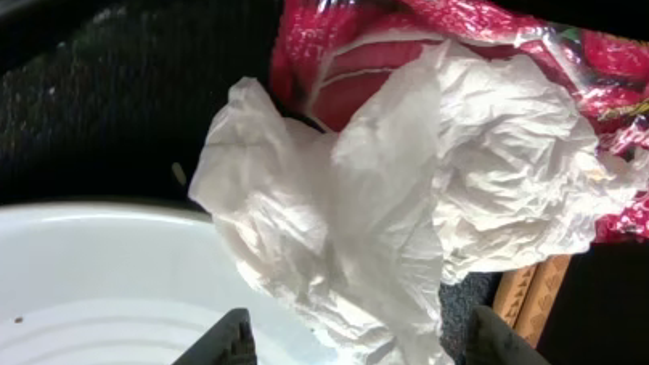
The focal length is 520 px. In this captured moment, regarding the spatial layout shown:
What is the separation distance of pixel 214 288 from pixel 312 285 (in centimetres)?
4.6

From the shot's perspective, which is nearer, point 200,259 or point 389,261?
point 389,261

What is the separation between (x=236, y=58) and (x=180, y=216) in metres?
0.036

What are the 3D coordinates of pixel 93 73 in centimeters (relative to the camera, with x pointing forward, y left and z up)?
(11.2, 4.8, 2.3)

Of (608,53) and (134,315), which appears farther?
(134,315)

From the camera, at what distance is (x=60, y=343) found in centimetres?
13.4

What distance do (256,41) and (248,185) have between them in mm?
36

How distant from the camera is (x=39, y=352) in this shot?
13.5 cm

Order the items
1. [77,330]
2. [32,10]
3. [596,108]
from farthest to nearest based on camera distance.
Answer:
[77,330]
[596,108]
[32,10]

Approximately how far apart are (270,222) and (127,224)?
0.123 feet

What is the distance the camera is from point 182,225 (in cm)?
11.6

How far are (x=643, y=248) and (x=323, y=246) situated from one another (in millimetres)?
121

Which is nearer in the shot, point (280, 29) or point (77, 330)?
point (280, 29)

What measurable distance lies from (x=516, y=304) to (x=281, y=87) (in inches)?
3.77

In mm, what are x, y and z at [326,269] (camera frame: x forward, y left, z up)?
(96, -1, -16)

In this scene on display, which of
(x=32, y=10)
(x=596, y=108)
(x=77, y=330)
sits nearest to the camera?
(x=32, y=10)

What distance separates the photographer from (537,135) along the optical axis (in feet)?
0.348

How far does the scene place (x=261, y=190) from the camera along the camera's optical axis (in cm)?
9.6

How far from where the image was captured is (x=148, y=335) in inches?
5.44

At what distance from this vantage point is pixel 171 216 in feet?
0.377

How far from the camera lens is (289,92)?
112 mm

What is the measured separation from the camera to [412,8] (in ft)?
0.316

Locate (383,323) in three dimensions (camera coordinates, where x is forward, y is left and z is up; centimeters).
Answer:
(9.6, -1.1, -2.6)
